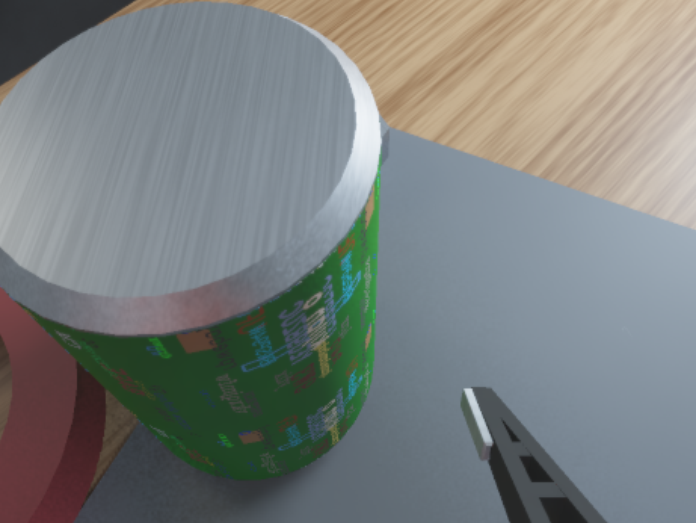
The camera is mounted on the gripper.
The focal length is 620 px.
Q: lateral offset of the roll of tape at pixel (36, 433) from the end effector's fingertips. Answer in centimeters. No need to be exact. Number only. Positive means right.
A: -5
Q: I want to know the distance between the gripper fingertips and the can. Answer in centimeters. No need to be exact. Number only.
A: 5
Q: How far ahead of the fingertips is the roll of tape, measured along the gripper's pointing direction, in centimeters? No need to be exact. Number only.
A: 3
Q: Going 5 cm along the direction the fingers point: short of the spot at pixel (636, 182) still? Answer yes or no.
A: Yes
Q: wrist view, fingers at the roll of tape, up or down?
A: down
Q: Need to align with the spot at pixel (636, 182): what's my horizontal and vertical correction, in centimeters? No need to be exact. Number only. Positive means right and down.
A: [14, 0]
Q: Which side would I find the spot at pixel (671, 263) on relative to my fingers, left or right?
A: right
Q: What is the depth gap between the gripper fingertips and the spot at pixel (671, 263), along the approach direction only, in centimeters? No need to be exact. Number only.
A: 7
